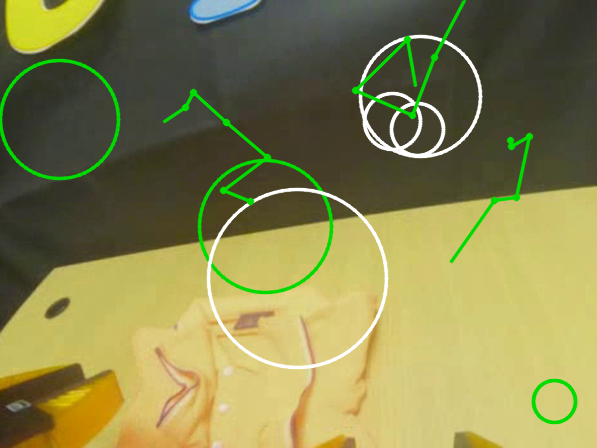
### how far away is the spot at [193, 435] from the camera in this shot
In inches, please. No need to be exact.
about 11 inches

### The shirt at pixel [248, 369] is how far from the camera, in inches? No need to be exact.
about 13 inches

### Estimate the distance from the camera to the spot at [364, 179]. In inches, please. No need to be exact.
about 21 inches

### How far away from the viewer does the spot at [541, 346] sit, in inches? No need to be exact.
about 10 inches

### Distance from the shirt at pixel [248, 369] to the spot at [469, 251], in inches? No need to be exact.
about 10 inches

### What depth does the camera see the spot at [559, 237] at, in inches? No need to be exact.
about 15 inches

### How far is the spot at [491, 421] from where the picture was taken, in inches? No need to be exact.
about 9 inches

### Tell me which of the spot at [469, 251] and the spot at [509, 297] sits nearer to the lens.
the spot at [509, 297]

